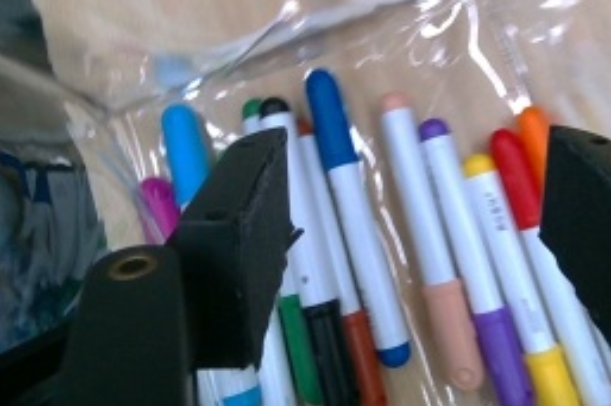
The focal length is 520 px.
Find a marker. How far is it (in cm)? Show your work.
Position in the image: (341, 160)
Edge pixels: (314, 70), (398, 364)
Size in the image = √((398 − 314)² + (364 − 70)²) = 306 px
True size ≈ 13.6 cm
Distance from the camera = focal length × true size ÷ size in the image = 520 × 13.6 ÷ 306 = 23.1 cm
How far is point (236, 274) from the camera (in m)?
0.071
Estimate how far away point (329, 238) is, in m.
0.224
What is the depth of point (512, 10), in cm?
26.9
